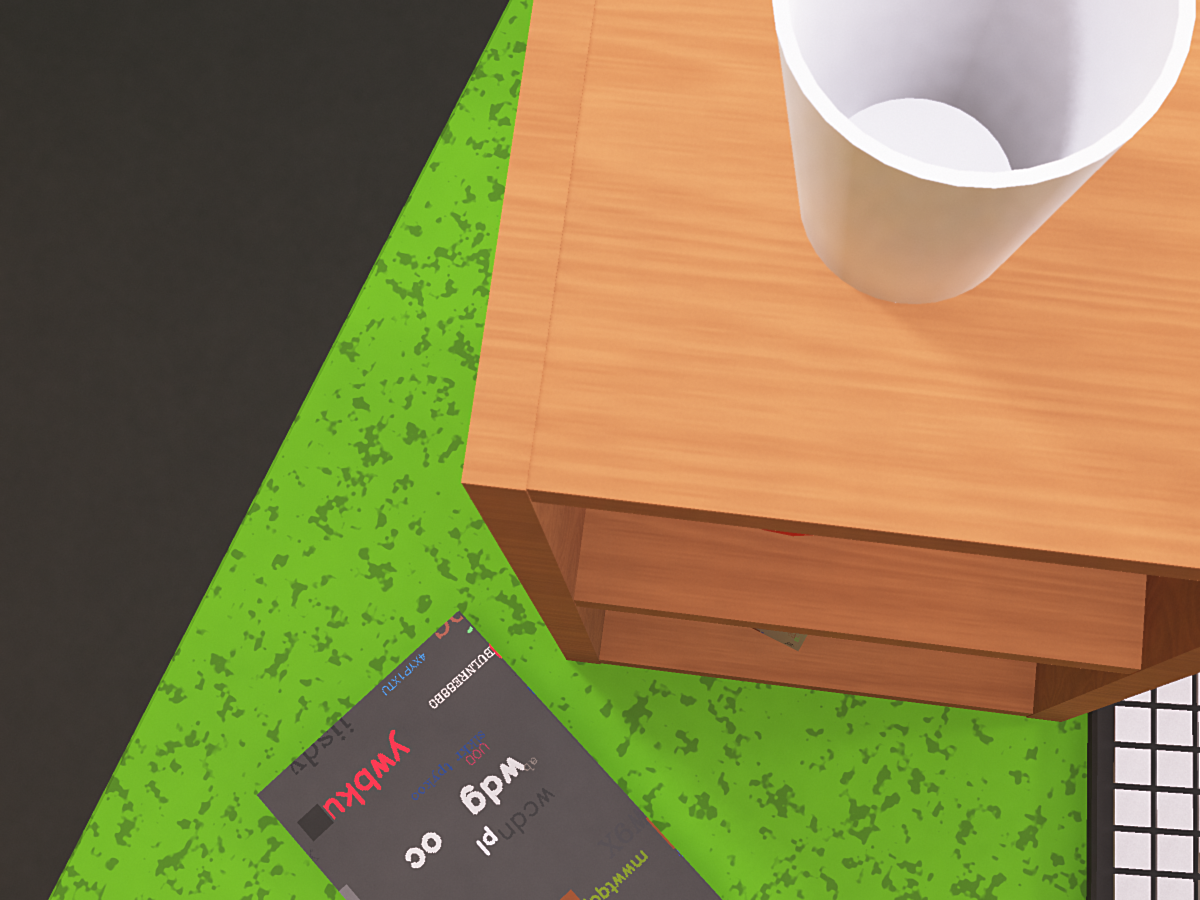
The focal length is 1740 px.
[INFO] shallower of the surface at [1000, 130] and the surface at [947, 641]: surface at [1000, 130]
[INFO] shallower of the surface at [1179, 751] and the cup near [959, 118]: cup near [959, 118]
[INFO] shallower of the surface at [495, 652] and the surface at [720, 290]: surface at [720, 290]
